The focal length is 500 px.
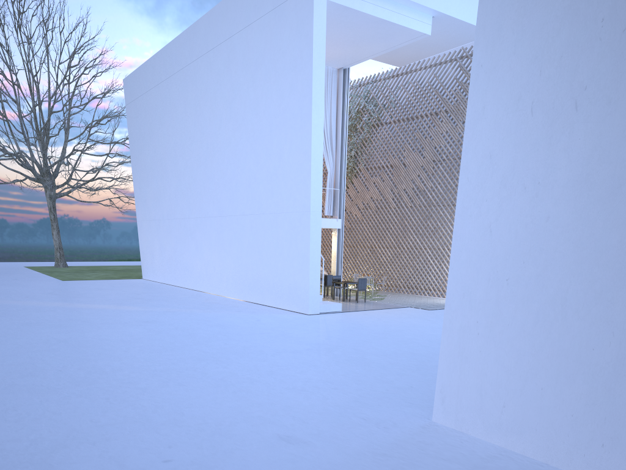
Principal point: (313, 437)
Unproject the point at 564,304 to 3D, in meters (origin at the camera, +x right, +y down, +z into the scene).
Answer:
(1.14, -0.60, 2.29)

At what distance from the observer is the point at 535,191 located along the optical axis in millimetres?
2298

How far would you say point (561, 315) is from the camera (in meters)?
2.31

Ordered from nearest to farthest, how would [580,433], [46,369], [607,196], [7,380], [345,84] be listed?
1. [607,196]
2. [580,433]
3. [7,380]
4. [46,369]
5. [345,84]

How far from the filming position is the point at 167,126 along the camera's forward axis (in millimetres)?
10043

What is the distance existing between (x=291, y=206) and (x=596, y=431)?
20.0ft

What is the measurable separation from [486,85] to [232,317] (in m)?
4.97

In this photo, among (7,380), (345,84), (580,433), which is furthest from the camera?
(345,84)

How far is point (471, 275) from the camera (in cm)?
266

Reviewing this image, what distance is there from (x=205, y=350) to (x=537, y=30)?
11.5ft

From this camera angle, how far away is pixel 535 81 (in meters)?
2.20

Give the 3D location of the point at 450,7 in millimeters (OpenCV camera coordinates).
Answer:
(1904, -5939, 6947)

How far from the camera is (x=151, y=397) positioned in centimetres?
343

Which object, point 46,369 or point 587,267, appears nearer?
point 587,267

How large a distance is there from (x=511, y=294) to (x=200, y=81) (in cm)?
865

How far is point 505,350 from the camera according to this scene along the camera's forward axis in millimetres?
2580

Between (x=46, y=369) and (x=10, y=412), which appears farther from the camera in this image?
(x=46, y=369)

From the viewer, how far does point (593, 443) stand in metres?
2.30

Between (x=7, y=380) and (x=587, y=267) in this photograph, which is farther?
(x=7, y=380)

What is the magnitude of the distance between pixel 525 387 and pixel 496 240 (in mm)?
742

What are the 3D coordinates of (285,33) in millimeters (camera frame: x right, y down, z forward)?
(-354, -5247, 6548)

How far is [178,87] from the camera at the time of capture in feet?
30.7

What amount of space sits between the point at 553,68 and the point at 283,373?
2.57 meters
